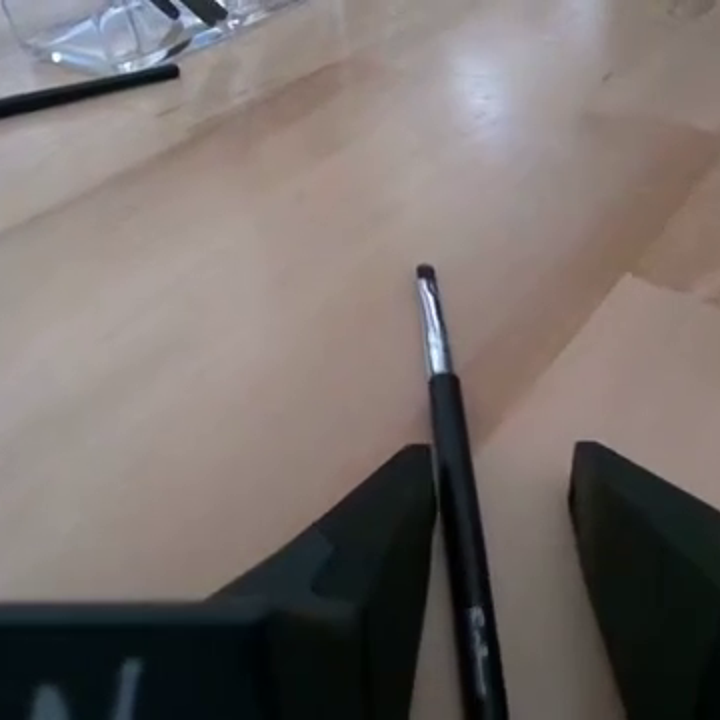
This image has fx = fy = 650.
<question>Figure out whether the thin dark brush seen at column 445, row 433 lies left or right of the hand. Answer in a sentence.</question>
<answer>Pretty sure it's left.</answer>
